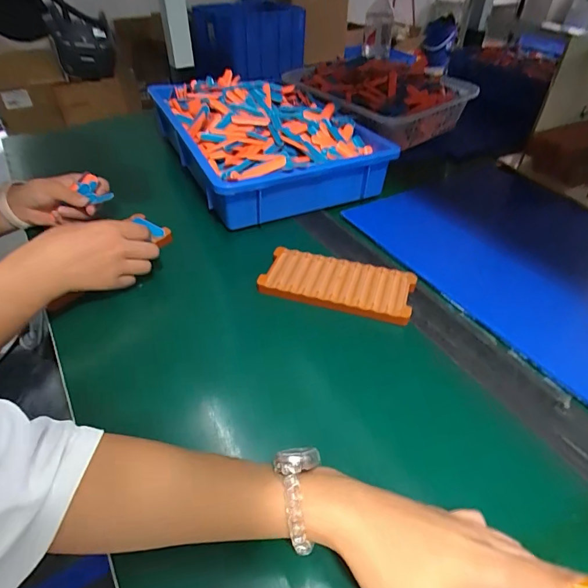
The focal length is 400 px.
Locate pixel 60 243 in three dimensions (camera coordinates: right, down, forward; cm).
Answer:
(-23.8, -5.2, 41.0)

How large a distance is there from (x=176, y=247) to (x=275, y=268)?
6.01 inches

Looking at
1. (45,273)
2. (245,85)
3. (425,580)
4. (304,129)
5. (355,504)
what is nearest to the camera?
(425,580)

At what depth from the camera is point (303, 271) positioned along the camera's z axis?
0.492m

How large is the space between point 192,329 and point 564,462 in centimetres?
42.3

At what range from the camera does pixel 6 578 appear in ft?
0.828

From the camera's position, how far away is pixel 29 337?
0.596 m

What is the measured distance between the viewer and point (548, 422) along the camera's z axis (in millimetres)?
355

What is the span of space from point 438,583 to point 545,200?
660mm

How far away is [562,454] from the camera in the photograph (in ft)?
1.106

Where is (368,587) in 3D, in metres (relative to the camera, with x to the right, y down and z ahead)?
(0.041, 0.161, 0.221)

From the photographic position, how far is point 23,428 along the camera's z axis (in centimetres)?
25.5

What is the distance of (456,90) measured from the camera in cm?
84.6

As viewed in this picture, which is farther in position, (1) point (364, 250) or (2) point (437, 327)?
(1) point (364, 250)

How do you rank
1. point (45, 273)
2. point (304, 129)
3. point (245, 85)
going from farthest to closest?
point (245, 85)
point (304, 129)
point (45, 273)

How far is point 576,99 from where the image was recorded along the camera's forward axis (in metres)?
0.706

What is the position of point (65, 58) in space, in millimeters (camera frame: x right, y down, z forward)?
(-218, -225, 383)

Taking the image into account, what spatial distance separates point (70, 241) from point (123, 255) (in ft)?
0.173

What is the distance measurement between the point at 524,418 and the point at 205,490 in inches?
11.18

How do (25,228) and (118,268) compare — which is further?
(25,228)

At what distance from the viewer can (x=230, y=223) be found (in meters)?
0.562

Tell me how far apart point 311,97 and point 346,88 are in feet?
0.247
